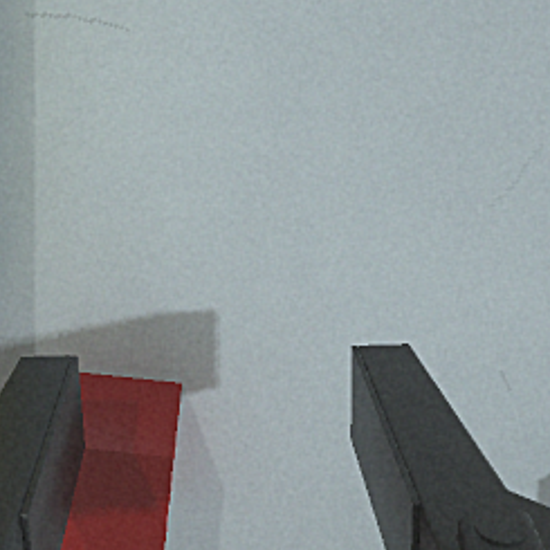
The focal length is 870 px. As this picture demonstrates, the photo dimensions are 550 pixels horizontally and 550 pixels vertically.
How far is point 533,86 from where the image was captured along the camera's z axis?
142 mm

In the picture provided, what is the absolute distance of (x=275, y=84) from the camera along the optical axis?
14.0 centimetres

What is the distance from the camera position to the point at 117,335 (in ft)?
0.509

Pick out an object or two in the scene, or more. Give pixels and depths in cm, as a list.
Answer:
- block (122,479): 13.8 cm

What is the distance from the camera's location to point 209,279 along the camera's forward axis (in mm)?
152

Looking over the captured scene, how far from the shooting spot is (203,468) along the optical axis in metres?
0.166

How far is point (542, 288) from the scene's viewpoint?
155mm
